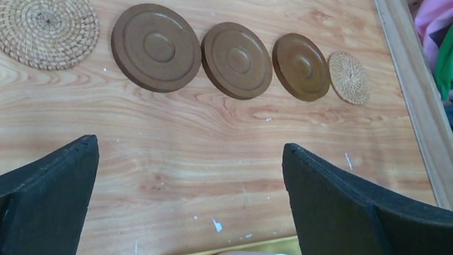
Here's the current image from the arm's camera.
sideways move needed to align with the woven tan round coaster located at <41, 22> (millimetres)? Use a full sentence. The side-to-side move that centers the gripper on the woven tan round coaster located at <41, 22> is 154 mm left.
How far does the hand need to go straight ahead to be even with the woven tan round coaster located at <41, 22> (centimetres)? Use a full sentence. The remaining forward travel before the fingers are even with the woven tan round coaster located at <41, 22> is 19.0 cm.
